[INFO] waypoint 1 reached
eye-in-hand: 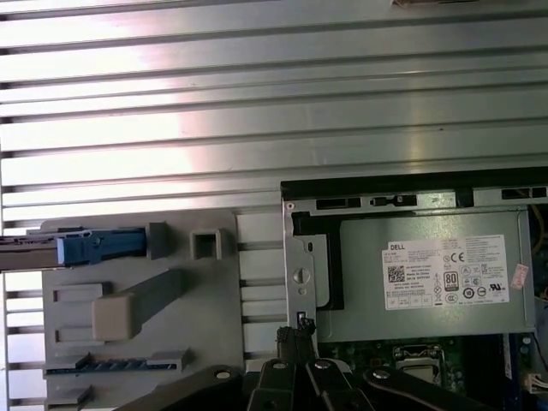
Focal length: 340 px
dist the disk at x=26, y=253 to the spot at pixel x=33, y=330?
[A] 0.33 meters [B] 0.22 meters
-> B
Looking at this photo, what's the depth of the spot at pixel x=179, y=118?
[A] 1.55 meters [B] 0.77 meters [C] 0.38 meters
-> C
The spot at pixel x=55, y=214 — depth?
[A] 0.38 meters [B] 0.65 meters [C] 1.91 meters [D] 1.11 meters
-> A
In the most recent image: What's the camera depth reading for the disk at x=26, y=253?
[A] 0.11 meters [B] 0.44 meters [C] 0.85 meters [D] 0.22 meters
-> D
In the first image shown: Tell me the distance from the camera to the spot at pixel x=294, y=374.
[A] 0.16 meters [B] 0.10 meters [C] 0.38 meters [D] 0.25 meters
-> B
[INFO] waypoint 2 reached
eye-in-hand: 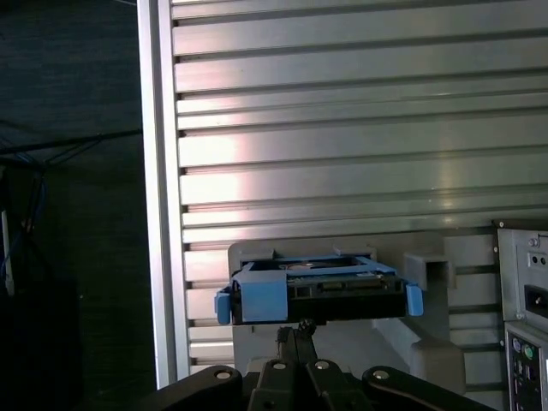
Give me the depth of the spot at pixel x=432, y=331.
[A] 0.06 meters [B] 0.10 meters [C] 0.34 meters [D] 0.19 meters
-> C
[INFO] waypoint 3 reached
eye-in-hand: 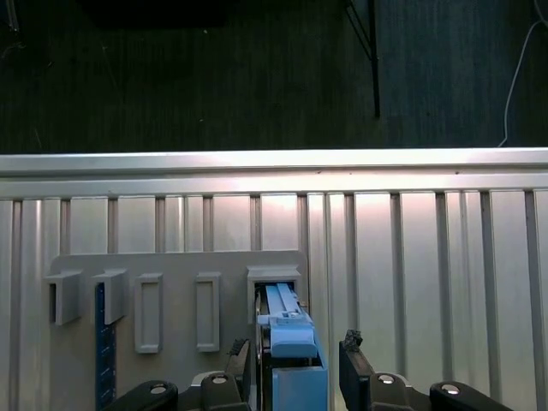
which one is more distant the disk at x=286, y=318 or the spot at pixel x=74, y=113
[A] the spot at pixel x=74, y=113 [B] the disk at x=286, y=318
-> A
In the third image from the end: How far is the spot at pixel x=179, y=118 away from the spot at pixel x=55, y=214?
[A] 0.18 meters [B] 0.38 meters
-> A
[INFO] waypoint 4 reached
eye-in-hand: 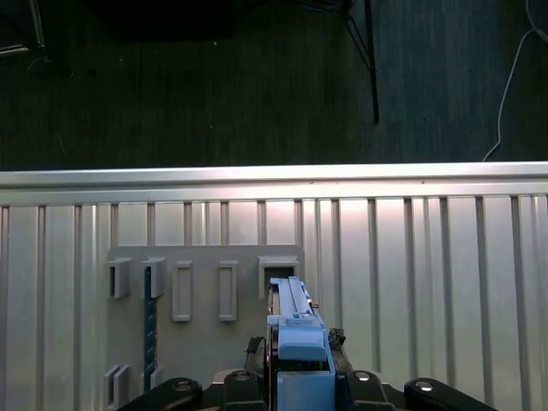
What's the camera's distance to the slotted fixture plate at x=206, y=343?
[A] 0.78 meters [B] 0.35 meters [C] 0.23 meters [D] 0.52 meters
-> B
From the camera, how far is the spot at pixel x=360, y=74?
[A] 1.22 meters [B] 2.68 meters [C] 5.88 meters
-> A
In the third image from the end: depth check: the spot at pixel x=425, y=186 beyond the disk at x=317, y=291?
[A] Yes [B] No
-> A
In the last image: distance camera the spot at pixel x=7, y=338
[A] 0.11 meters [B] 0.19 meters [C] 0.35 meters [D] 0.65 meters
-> C
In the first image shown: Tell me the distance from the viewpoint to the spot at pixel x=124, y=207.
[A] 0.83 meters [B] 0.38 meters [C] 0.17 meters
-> B
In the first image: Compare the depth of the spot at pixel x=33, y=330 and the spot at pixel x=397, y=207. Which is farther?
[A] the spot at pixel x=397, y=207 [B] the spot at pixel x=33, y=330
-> B
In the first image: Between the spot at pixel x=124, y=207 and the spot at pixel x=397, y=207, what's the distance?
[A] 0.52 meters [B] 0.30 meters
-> B
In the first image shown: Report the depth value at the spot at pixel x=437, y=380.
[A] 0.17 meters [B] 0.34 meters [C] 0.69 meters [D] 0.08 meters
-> B
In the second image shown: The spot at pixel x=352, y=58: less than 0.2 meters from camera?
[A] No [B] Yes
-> A
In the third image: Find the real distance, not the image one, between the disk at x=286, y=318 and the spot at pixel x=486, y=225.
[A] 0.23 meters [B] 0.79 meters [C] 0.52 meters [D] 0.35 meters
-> A
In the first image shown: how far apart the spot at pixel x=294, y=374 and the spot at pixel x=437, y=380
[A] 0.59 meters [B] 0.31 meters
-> B
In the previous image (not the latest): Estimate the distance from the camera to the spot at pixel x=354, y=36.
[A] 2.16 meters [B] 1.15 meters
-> B
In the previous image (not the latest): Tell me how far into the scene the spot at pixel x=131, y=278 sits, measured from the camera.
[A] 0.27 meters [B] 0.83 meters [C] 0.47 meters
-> A
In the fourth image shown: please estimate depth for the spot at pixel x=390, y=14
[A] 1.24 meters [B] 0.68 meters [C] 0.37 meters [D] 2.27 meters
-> A
